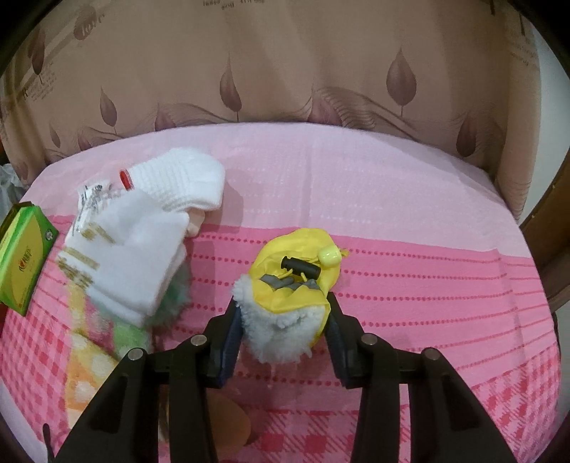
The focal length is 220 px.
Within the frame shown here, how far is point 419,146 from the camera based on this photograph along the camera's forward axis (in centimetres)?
28.5

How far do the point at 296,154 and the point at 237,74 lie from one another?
15.5 centimetres

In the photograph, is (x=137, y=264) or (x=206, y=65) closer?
(x=137, y=264)

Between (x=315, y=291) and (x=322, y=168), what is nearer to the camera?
(x=315, y=291)

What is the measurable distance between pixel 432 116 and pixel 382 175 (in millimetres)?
178

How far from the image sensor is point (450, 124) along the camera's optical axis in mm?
250

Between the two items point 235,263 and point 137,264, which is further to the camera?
point 235,263

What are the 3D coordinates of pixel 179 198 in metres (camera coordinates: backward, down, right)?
(-0.149, -0.032, -0.079)

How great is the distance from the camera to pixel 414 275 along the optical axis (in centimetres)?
15.6

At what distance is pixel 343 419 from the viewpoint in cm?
9.6

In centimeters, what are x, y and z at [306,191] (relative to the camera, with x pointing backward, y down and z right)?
(-21.0, -4.9, 2.2)

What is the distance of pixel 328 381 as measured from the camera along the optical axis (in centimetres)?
11.2

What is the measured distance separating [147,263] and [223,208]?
0.11 metres

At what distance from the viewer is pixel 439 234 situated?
0.597 feet

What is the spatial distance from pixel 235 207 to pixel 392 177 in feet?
0.59

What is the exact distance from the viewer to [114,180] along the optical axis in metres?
0.24

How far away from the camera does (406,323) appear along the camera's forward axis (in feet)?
0.43
